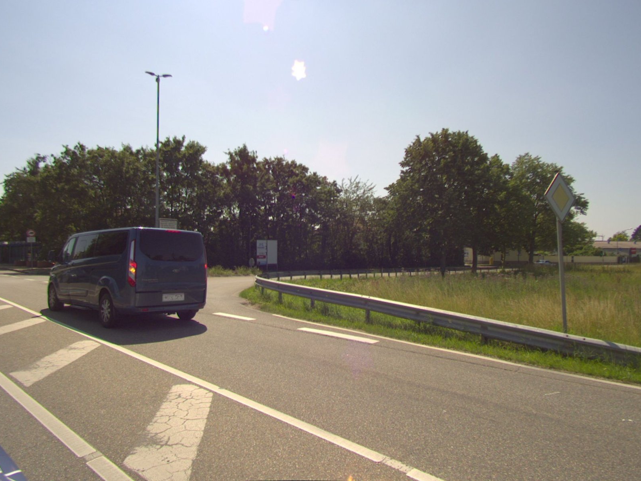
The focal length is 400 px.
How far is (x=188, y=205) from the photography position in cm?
3594

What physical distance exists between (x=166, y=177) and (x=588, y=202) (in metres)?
50.6

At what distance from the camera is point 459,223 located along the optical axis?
3669 cm

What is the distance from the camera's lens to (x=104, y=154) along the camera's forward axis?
33.2 meters

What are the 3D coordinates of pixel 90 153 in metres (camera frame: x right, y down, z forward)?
(-20.68, -7.61, 34.84)

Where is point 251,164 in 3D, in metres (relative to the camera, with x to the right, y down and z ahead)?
(-7.03, -7.44, 40.24)

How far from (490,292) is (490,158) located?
93.9 ft

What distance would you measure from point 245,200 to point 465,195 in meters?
20.7

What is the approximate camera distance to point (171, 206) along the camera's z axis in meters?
37.8

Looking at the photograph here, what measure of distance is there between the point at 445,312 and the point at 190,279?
10027 millimetres

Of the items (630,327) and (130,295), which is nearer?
(130,295)

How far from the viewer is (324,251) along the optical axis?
49.6 metres

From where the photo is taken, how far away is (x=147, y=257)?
22.3ft

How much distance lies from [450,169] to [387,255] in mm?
20011

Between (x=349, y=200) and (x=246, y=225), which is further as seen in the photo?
(x=349, y=200)

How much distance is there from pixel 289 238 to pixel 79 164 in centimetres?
2166

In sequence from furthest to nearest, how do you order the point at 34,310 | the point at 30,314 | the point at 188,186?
the point at 188,186 → the point at 34,310 → the point at 30,314

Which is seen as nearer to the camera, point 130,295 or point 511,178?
point 130,295

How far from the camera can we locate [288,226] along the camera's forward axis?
43.2 m

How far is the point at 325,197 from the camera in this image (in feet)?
156

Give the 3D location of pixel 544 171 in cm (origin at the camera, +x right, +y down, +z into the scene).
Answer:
(2820, -841, 5216)

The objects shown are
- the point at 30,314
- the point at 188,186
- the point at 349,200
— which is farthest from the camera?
the point at 349,200

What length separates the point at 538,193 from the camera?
54.6 meters
